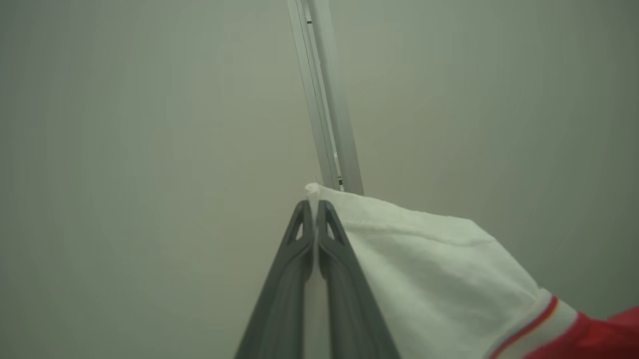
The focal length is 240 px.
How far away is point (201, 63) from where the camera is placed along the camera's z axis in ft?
1.276

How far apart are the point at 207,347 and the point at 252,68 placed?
1.655ft

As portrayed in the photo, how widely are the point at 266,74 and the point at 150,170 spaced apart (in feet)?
0.816

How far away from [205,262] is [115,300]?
0.165m

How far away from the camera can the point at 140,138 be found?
0.379 meters

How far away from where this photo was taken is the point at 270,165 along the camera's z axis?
42.2cm

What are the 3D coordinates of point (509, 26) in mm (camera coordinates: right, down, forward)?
(360, -307, 448)

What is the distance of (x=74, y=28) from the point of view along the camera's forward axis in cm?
32.9

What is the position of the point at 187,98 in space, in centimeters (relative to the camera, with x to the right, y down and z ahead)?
(-21.7, -14.4, 39.0)

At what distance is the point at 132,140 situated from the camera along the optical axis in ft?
1.233

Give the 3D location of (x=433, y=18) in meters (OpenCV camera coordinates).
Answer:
(0.202, -0.305, 0.432)

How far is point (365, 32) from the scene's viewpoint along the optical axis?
16.55 inches

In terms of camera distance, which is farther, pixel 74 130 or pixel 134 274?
pixel 134 274

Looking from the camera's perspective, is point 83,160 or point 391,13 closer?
point 83,160

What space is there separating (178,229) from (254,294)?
18.0 cm

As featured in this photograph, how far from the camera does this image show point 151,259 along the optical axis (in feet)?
1.348

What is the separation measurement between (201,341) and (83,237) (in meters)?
0.272

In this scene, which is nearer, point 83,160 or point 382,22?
point 83,160

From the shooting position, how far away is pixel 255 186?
0.423 metres

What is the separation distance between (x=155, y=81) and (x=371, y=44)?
0.361 meters

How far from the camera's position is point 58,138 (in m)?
0.345
